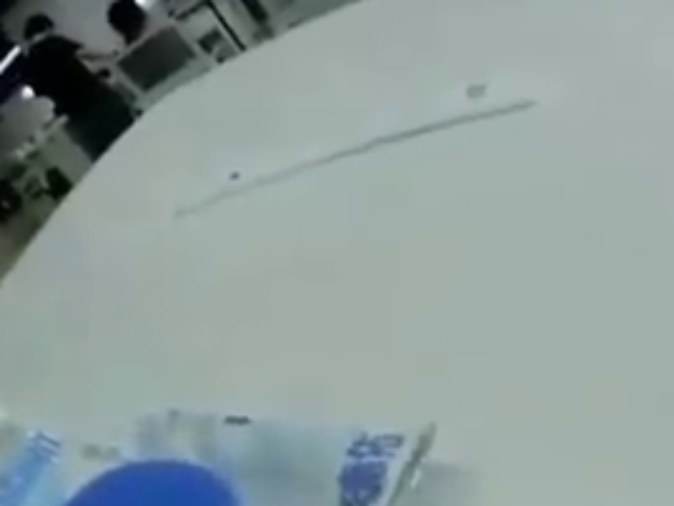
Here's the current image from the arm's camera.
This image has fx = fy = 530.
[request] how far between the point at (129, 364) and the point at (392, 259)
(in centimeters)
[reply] Estimated: 16.8 cm.
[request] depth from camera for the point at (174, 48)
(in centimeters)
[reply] The point at (174, 48) sits about 256.1 cm away.
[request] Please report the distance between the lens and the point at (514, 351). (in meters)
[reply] 0.172 m or so.
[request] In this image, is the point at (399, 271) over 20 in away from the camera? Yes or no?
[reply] no
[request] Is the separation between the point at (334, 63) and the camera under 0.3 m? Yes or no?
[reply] no
